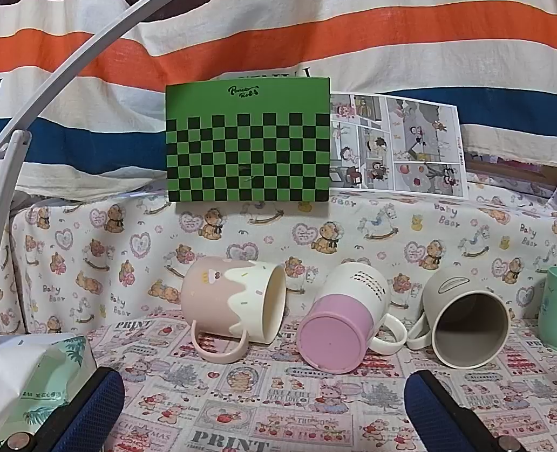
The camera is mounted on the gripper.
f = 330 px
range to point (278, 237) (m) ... 0.374
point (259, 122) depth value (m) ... 0.328
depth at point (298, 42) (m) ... 0.436
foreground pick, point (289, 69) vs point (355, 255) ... point (355, 255)
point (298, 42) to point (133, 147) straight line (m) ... 0.276
